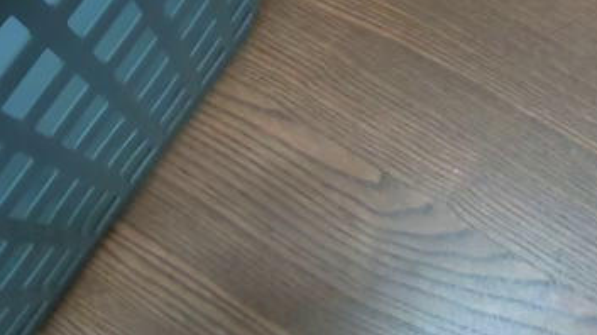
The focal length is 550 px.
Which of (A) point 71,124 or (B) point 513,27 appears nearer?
(A) point 71,124

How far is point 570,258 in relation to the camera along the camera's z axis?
1.134 feet

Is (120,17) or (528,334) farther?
(528,334)

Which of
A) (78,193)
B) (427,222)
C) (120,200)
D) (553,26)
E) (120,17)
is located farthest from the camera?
(553,26)

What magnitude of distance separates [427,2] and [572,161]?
150 mm

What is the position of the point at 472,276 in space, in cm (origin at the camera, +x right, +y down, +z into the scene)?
(11.3, 7.1, 34.8)

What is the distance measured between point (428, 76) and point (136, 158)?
0.662ft

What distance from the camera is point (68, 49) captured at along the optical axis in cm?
20.3

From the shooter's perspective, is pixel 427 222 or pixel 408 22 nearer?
pixel 427 222

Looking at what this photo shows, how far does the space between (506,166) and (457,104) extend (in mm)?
54

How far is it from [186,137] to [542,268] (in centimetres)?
25.2

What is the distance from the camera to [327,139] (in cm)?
37.7

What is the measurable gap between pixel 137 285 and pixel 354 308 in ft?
0.468

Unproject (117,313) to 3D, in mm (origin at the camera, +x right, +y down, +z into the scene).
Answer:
(-118, 96, 358)

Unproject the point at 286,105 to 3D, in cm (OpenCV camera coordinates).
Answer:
(-0.8, -4.2, 38.4)

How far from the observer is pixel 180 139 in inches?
15.10

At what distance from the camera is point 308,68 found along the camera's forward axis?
1.279 ft

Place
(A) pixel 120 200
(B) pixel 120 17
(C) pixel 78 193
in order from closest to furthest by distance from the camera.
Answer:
(B) pixel 120 17, (C) pixel 78 193, (A) pixel 120 200

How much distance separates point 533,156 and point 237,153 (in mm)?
200

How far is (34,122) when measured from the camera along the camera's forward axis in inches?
8.18

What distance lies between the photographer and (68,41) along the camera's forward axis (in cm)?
20.1

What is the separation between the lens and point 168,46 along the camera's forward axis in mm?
271

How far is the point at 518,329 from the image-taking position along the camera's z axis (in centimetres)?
33.7
